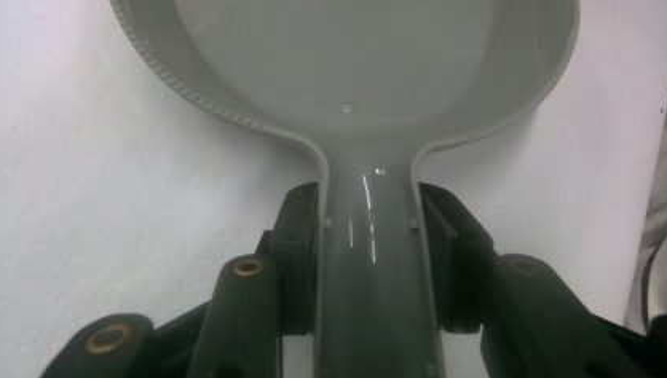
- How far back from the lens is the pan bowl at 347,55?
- Its depth is about 142 mm.
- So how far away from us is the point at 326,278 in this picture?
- Somewhere near 77 mm.
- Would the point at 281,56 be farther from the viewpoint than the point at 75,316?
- Yes
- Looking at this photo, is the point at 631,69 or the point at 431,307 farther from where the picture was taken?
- Farther: the point at 631,69
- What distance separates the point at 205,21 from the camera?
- 133 mm, roughly.
